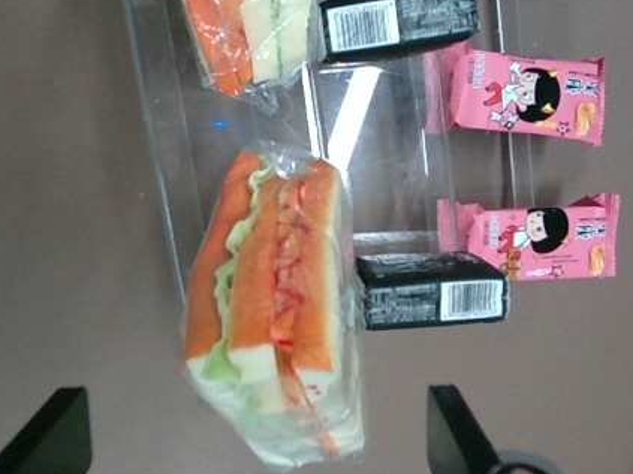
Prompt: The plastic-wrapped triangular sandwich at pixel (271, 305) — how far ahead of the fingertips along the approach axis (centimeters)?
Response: 2.0

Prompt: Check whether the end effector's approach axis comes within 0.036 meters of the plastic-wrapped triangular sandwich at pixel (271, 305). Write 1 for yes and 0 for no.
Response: 1

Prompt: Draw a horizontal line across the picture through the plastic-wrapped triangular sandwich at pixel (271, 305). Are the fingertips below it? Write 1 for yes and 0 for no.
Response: 1

